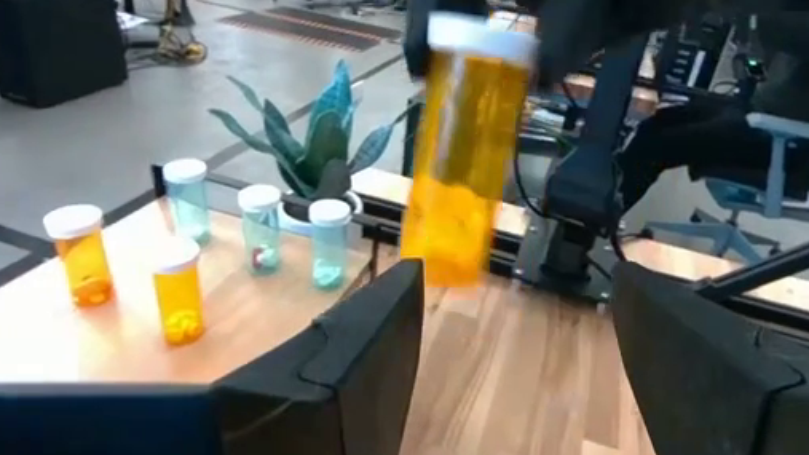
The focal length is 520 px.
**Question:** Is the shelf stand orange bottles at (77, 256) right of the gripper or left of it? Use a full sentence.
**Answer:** From the hand's current position, the shelf stand orange bottles at (77, 256) is to the left.

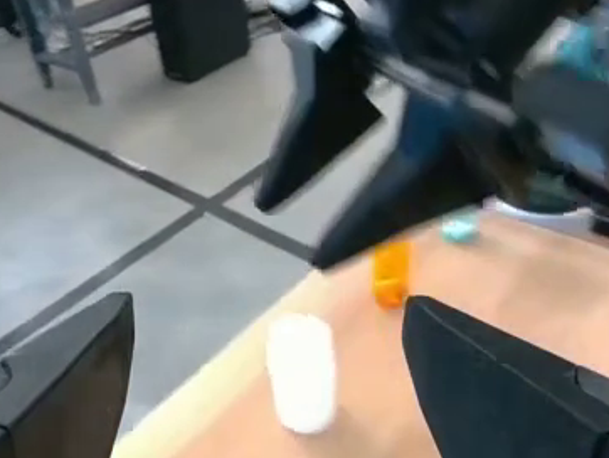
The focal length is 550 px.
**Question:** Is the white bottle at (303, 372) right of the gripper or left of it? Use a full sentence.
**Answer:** From the hand's current position, the white bottle at (303, 372) is to the right.

